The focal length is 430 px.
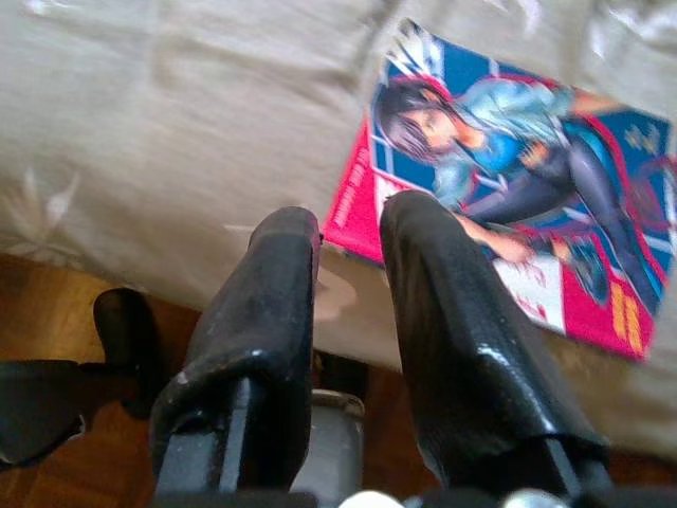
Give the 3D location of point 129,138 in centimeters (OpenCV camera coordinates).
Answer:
(-12.3, -6.6, 25.1)

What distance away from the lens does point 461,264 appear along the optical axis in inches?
2.61

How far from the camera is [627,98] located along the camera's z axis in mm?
277

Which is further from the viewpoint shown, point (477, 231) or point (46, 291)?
point (46, 291)

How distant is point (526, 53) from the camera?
271 millimetres

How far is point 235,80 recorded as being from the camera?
257 mm

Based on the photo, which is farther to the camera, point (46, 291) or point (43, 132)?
point (46, 291)

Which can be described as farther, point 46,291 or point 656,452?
point 46,291

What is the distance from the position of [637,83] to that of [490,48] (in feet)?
0.34

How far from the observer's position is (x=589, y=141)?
26.0 cm

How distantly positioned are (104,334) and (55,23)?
1.747 ft

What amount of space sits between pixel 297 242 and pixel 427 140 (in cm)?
20.3

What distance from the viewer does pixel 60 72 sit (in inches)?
9.77

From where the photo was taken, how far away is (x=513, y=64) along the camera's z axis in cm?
27.0

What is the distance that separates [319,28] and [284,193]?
0.11 metres

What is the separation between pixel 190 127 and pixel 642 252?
0.937ft

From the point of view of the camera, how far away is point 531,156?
0.853 ft

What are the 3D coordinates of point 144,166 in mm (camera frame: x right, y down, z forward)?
(-115, -50, 252)

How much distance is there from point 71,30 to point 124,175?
9.1cm

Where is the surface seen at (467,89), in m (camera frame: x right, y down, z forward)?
(0.083, -0.101, 0.263)

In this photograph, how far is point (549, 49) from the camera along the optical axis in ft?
0.90
